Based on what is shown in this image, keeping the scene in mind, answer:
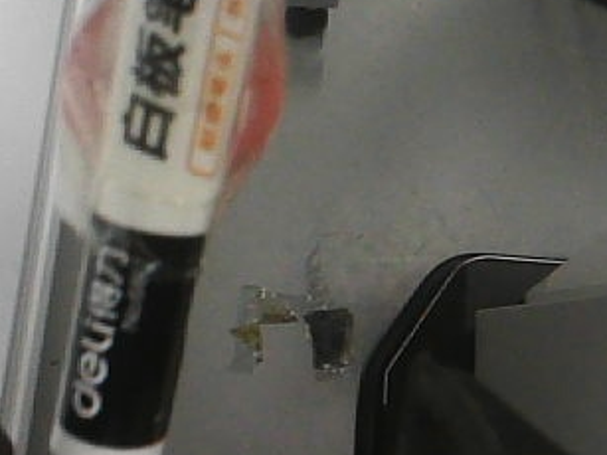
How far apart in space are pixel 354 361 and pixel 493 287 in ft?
0.57

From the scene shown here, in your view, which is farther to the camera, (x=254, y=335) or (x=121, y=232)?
(x=254, y=335)

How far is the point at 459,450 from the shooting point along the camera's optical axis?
0.10m

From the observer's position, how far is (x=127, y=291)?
0.12 meters

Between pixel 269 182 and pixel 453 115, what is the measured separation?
241 mm

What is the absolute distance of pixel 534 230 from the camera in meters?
1.17

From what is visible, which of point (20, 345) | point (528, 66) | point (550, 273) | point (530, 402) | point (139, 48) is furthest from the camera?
point (528, 66)

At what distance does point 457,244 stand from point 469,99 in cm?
18.6

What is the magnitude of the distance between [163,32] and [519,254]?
108.3 cm

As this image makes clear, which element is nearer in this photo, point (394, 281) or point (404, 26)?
point (394, 281)

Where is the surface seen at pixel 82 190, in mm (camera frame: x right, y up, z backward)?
(-29, 5, -126)

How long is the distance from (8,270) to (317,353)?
713 millimetres

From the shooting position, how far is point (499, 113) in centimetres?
121.3

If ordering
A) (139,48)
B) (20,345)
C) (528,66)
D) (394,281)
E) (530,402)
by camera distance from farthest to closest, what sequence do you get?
1. (528,66)
2. (394,281)
3. (530,402)
4. (20,345)
5. (139,48)

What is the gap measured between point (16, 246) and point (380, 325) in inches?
29.34

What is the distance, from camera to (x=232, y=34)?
0.11 m

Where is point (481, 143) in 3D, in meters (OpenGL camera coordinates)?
(0.214, 0.102, -1.201)

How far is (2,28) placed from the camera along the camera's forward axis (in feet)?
1.36

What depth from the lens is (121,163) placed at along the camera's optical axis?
116mm

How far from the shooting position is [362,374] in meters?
1.09

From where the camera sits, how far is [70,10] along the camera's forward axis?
45.1cm

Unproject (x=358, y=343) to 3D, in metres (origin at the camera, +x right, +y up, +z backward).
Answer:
(0.061, -0.130, -1.103)

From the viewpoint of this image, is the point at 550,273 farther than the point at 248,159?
Yes
